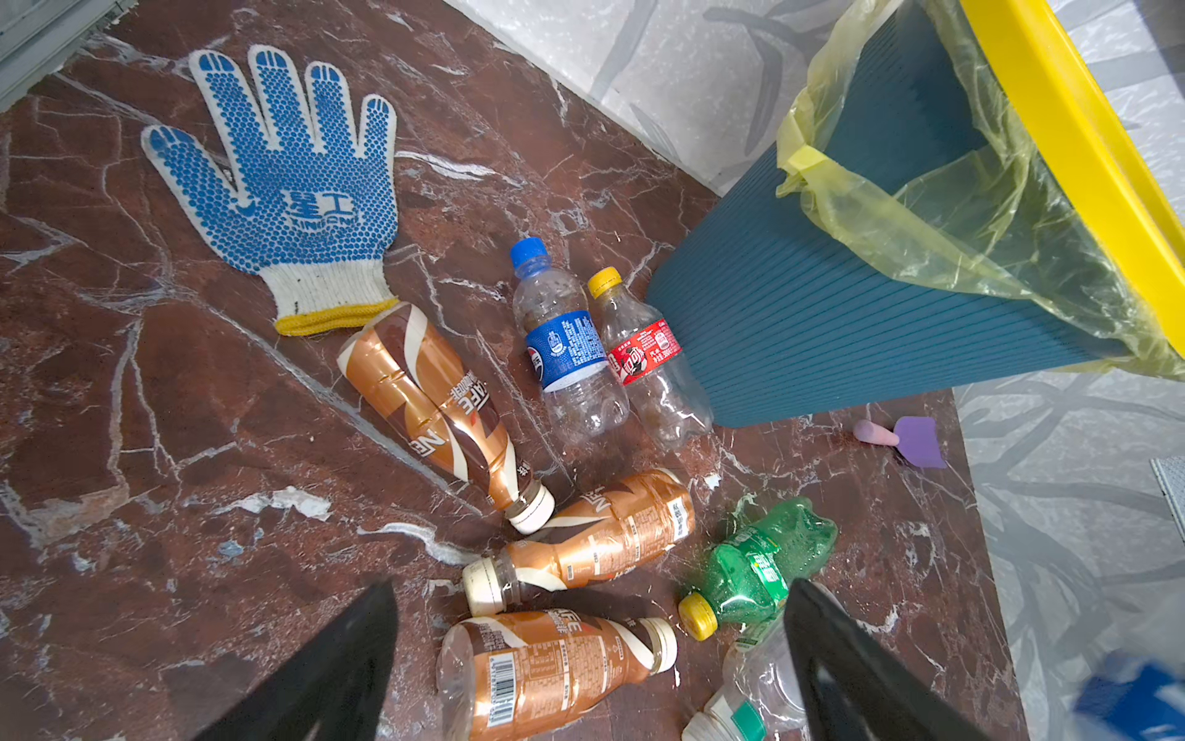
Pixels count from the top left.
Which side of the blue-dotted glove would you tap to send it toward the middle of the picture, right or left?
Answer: Left.
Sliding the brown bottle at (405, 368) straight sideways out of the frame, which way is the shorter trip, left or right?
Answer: Left.
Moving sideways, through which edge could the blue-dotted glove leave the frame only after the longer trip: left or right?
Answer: Right.
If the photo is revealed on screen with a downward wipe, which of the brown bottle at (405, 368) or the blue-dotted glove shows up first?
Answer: The blue-dotted glove.
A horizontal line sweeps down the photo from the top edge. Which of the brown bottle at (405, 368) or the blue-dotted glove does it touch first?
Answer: The blue-dotted glove.
